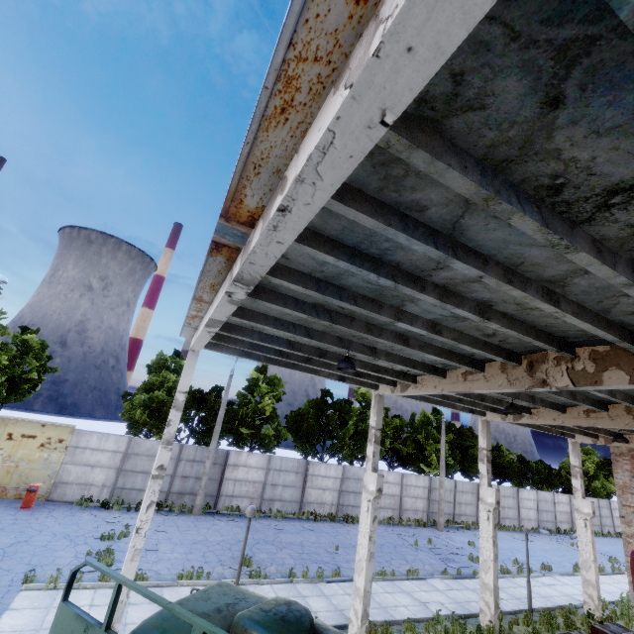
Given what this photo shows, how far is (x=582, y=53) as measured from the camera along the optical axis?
1.89 meters

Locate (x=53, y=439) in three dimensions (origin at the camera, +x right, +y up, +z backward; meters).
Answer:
(-14.79, -6.88, -17.83)

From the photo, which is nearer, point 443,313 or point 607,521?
point 443,313

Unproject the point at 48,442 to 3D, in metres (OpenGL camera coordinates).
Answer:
(-15.01, -6.99, -17.69)

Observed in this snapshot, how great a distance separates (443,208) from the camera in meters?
3.45

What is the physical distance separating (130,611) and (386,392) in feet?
34.1

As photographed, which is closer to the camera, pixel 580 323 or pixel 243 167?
pixel 243 167

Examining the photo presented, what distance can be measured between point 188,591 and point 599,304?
14.5 meters

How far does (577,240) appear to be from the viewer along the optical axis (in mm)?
3209

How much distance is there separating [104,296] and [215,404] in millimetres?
73347

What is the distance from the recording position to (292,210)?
104 inches

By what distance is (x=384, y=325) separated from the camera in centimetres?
711

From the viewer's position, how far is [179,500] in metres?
19.7

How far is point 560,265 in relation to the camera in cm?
405

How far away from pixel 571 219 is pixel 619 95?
1383 mm

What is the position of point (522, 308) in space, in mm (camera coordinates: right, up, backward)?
(3571, 146, -5508)

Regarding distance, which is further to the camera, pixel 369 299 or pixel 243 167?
pixel 369 299

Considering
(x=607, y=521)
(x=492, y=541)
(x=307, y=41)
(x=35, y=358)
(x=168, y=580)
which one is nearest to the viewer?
(x=307, y=41)

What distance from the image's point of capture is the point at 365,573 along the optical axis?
10117mm

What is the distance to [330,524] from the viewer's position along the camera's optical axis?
2203 cm

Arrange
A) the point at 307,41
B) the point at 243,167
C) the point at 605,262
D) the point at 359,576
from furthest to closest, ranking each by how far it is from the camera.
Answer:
the point at 359,576, the point at 605,262, the point at 243,167, the point at 307,41

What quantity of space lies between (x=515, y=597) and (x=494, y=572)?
5.27 m

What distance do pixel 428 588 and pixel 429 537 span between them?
7.94 metres
